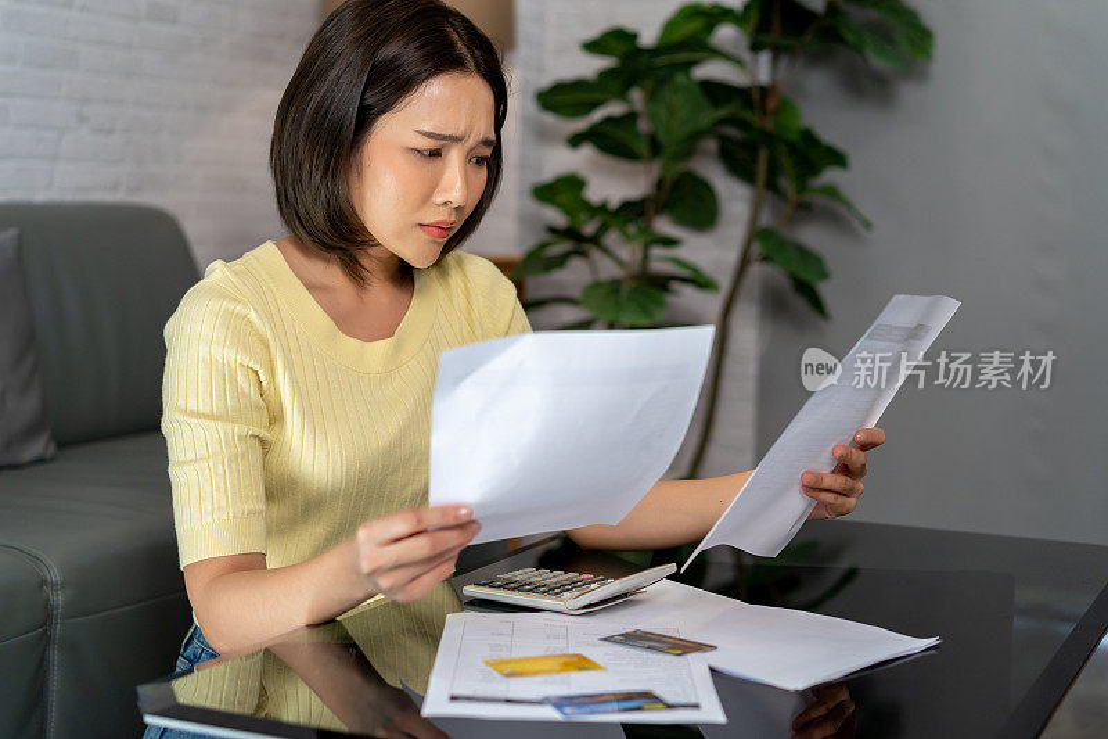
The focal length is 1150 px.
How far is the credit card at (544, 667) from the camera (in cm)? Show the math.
Edges: (492, 669), (596, 662)
Actual span ≈ 7.8 cm
Span in the image = √((596 - 492)² + (669 - 662)²) = 104 px
Distance = focal length × actual span / span in the image = 1150 × 7.8 / 104 = 86.2 cm
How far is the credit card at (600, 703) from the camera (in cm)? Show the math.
Edges: (551, 706), (664, 699)
Actual span ≈ 7.7 cm
Span in the image = √((664 - 551)² + (706 - 699)²) = 113 px
Distance = focal length × actual span / span in the image = 1150 × 7.7 / 113 = 78.4 cm
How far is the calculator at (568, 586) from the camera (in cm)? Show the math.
Edges: (466, 584), (667, 578)
Actual span ≈ 18.8 cm
Span in the image = √((667 - 466)² + (584 - 578)²) = 201 px
Distance = focal length × actual span / span in the image = 1150 × 18.8 / 201 = 107.6 cm
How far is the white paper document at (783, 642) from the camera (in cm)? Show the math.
Edges: (582, 618), (938, 642)
Actual span ≈ 30.4 cm
Span in the image = √((938 - 582)² + (642 - 618)²) = 357 px
Distance = focal length × actual span / span in the image = 1150 × 30.4 / 357 = 97.9 cm
